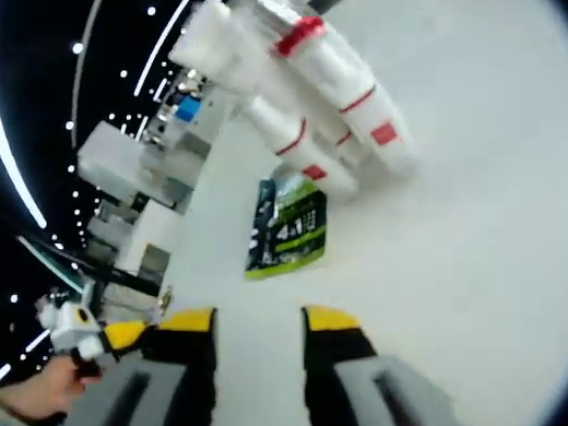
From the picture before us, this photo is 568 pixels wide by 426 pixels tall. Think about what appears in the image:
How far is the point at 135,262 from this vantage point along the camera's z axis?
1605 millimetres

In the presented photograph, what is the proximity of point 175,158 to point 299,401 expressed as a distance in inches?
141.45

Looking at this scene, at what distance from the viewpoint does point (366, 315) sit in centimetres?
13.5

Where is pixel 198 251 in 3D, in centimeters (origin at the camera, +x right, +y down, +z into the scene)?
(-15.8, 7.3, 40.1)

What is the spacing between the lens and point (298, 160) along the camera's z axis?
6.01 inches

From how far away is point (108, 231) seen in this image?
4.434 metres

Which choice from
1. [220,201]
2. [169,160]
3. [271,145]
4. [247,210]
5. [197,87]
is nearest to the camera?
[271,145]

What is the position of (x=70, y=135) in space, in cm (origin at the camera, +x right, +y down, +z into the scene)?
(-370.0, -135.3, 251.3)

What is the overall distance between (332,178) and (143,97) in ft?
18.366

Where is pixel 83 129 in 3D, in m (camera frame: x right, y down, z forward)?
(-3.702, -1.570, 2.828)

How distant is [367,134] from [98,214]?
6.155m

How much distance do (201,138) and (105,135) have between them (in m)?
2.491

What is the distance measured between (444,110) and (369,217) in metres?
0.117

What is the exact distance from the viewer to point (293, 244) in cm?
22.1

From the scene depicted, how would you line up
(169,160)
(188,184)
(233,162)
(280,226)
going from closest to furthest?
(280,226), (233,162), (169,160), (188,184)

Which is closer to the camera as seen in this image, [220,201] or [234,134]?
[220,201]

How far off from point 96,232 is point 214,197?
583.5 cm

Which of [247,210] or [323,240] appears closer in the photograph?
[323,240]

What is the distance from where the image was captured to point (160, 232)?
1.788 m

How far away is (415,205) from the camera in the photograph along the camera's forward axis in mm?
143

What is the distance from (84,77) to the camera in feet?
6.612

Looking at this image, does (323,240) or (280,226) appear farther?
(280,226)

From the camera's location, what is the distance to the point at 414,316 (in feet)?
0.364
